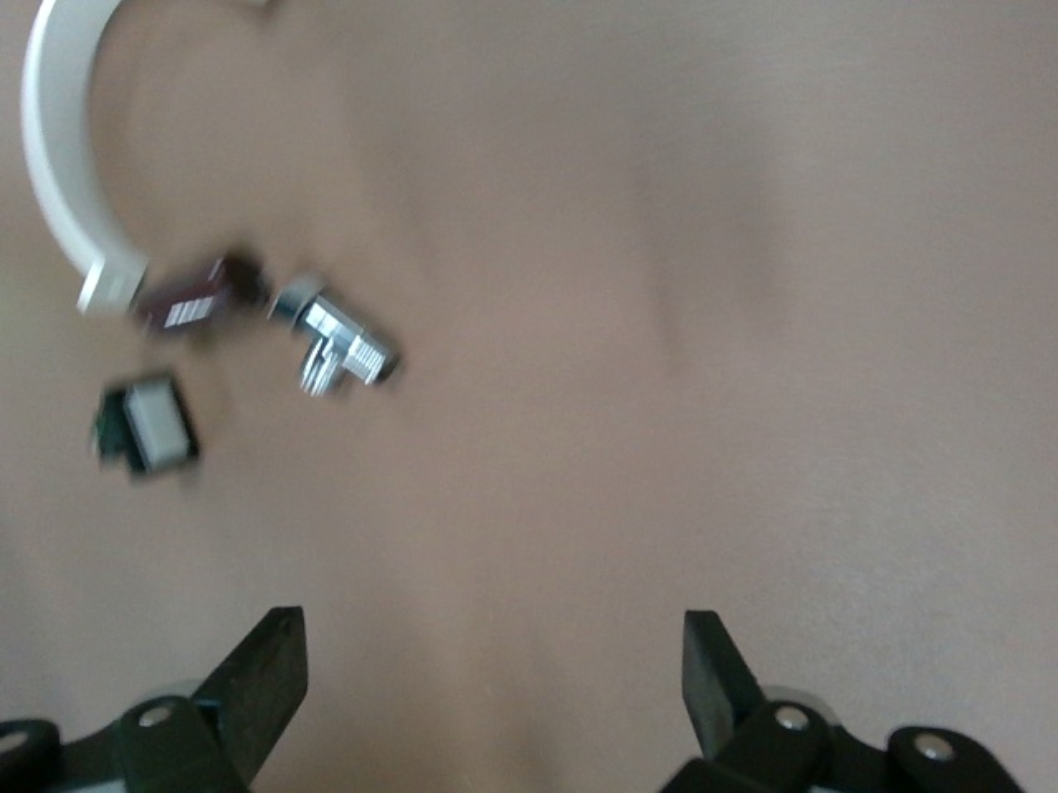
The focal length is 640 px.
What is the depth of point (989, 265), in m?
0.211
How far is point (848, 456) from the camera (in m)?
0.238
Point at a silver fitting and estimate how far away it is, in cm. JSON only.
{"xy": [343, 347], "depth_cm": 28.4}
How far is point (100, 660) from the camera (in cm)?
42.0
